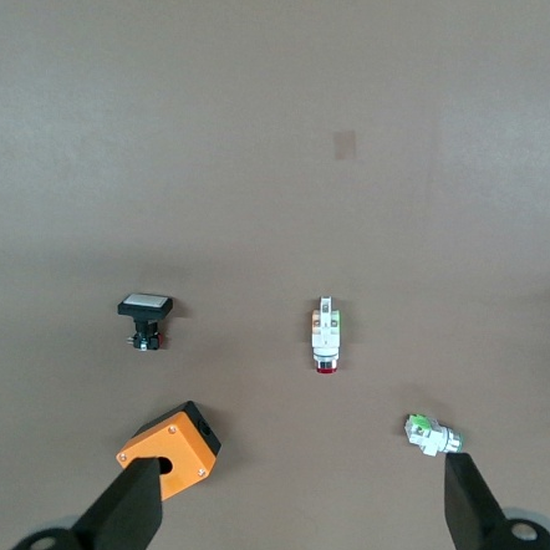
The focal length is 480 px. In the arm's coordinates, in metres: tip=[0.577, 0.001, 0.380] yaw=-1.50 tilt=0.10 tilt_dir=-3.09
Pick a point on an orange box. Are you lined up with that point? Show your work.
Orange box: pixel (178, 437)
Spot straight below the gripper: (328, 274)
Error right in the picture: about -0.162 m
Error up in the picture: about -0.163 m
Picture right, in the arm's axes = (cos(yaw), sin(yaw)) = (cos(-1.50), sin(-1.50)) = (0.071, -0.997)
Picture up, in the arm's axes = (-sin(yaw), cos(yaw)) = (0.997, 0.071)
Move = error right * picture right + error up * picture up = -0.162 * (0.071, -0.997) + (-0.163) * (0.997, 0.071) = (-0.174, 0.150) m
Goal = tip + move = (0.577, 0.001) + (-0.174, 0.150) = (0.403, 0.151) m
Length of the move = sqrt((-0.174)^2 + 0.150^2) = 0.230 m
Lined up (within 0.02 m)? 0.230 >= 0.02, so no
